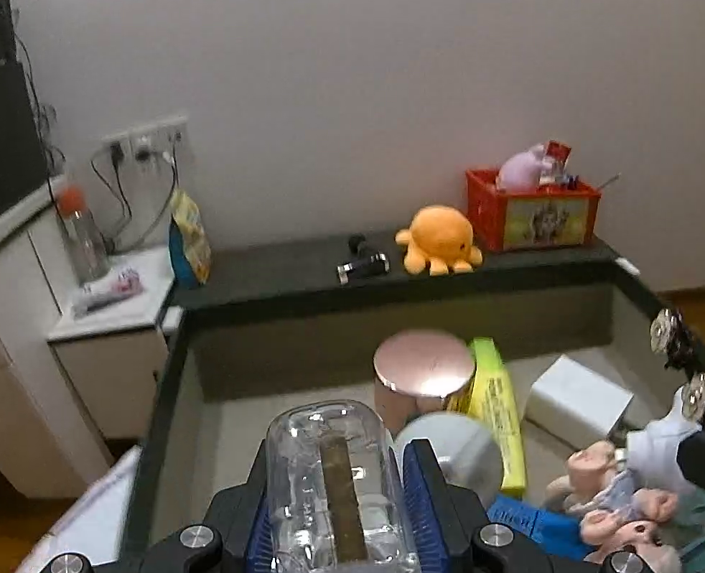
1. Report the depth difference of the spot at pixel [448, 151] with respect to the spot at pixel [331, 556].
~108.1 cm.
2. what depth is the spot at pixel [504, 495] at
~16.9 cm.
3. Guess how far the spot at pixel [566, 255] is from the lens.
~103.2 cm.
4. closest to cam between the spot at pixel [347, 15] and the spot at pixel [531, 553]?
The spot at pixel [531, 553].
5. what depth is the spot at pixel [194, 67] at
~96.0 cm.
